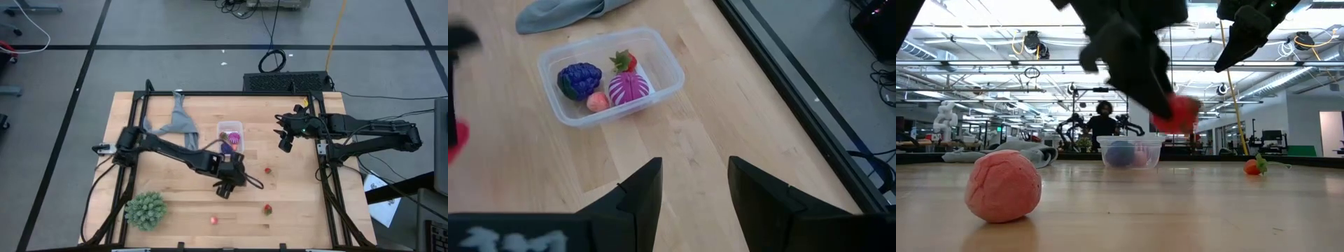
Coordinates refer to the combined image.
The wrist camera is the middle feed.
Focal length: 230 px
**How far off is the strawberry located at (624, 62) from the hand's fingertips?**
268 millimeters

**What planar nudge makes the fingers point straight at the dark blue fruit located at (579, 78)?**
left 133 millimeters and up 11 millimeters

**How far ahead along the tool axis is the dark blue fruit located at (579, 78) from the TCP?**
203 millimeters

